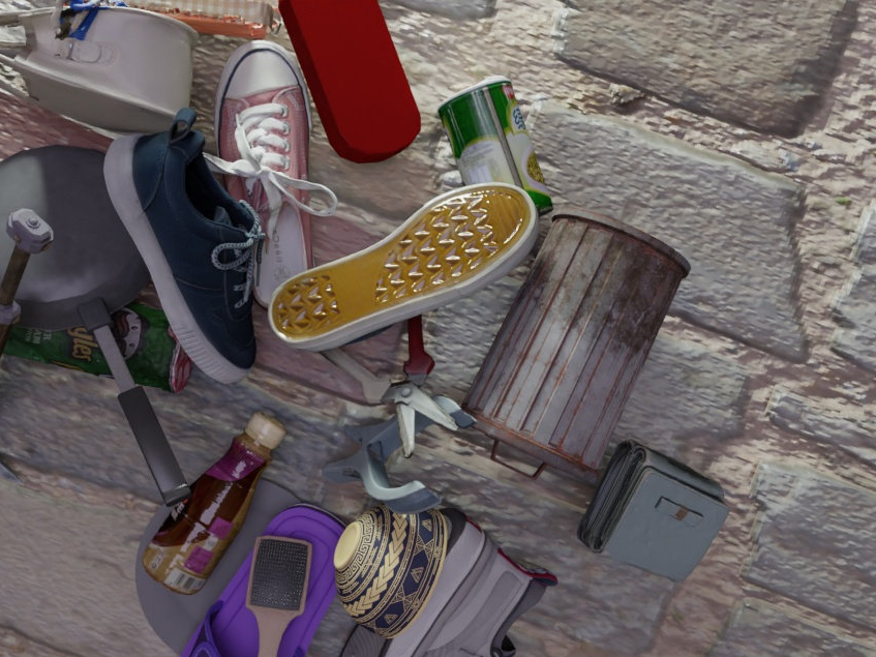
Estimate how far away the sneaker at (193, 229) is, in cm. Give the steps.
Opposite edges: (124, 135), (240, 380)
Physical size across the view ≈ 21.8 cm
Apparent size = sqrt((240 - 124)^2 + (380 - 135)^2) = 271 px
Focal length ≈ 950 px
Distance = focal length * physical size / apparent size = 950 * 21.8 / 271 = 76.4 cm
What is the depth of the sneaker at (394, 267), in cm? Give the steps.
Opposite edges: (281, 340), (532, 202)
Physical size across the view ≈ 23.8 cm
Apparent size = sqrt((532 - 281)^2 + (340 - 202)^2) = 286 px
Distance = focal length * physical size / apparent size = 950 * 23.8 / 286 = 79.1 cm
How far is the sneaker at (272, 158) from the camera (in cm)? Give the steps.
Opposite edges: (238, 47), (299, 274)
Physical size across the view ≈ 20.1 cm
Apparent size = sqrt((299 - 238)^2 + (274 - 47)^2) = 235 px
Distance = focal length * physical size / apparent size = 950 * 20.1 / 235 = 81.3 cm
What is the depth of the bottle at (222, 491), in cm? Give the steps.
Opposite edges: (273, 417), (162, 585)
Physical size across the view ≈ 17.4 cm
Apparent size = sqrt((273 - 162)^2 + (585 - 417)^2) = 201 px
Distance = focal length * physical size / apparent size = 950 * 17.4 / 201 = 82.2 cm
